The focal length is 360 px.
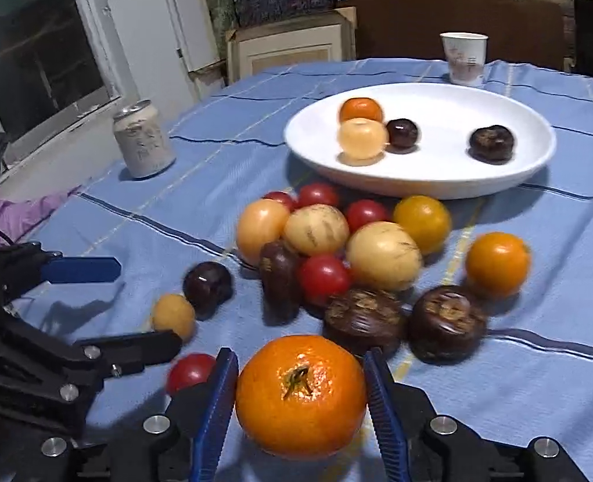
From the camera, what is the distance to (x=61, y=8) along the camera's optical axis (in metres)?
0.999

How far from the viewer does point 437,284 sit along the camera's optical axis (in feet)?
0.655

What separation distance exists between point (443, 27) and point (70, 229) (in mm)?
1356

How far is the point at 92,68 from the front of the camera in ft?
3.960

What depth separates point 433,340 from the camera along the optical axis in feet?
0.507

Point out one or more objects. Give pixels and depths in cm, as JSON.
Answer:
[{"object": "white oval plate", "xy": [502, 173], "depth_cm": 20.8}]

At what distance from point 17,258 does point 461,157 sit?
358 millimetres

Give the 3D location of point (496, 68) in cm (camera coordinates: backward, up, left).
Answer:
(-53.6, 33.0, -36.9)

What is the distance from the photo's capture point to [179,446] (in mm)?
70

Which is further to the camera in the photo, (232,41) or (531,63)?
(232,41)

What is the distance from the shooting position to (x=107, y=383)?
186 mm

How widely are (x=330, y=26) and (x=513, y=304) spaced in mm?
1440

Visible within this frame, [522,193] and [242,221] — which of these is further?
[522,193]

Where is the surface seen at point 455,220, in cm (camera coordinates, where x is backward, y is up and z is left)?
(-23.8, 1.6, -11.4)

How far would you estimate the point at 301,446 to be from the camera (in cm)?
9.7

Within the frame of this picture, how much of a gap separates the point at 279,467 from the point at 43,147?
1392 mm

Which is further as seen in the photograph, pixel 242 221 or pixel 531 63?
pixel 531 63

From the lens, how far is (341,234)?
214 millimetres
